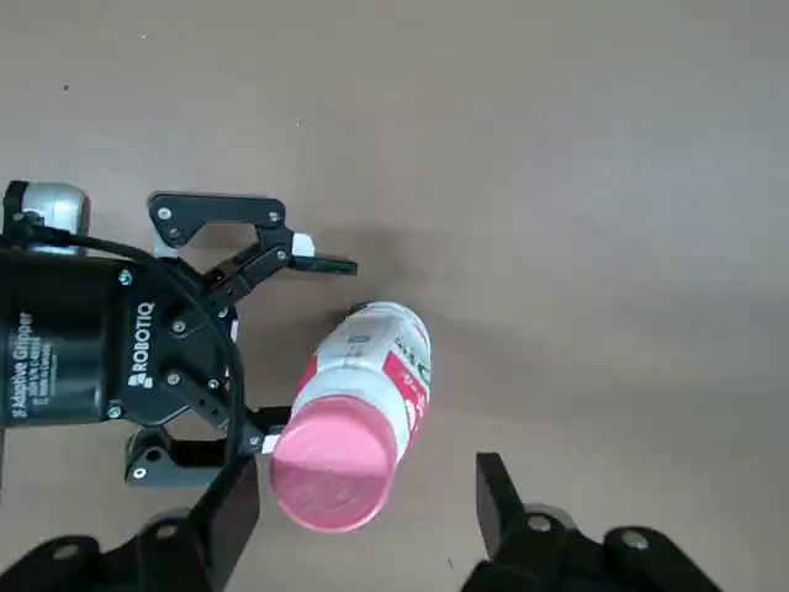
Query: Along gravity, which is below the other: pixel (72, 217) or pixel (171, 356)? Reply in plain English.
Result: Pixel (72, 217) is lower.
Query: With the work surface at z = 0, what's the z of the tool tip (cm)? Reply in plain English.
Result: I'd estimate 19.0 centimeters.
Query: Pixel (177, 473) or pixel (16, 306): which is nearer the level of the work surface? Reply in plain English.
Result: It's pixel (177, 473).
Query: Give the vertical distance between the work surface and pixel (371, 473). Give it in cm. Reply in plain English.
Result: Its height is 20.0 centimeters.
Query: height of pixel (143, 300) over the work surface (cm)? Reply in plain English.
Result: It's 16.2 centimeters up.
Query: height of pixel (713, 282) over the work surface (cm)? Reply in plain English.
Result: It's 0.0 centimeters up.
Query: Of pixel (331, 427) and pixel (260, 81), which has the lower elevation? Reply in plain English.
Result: Pixel (260, 81) is lower.
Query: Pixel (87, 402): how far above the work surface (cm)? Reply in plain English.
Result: Its height is 17.7 centimeters.
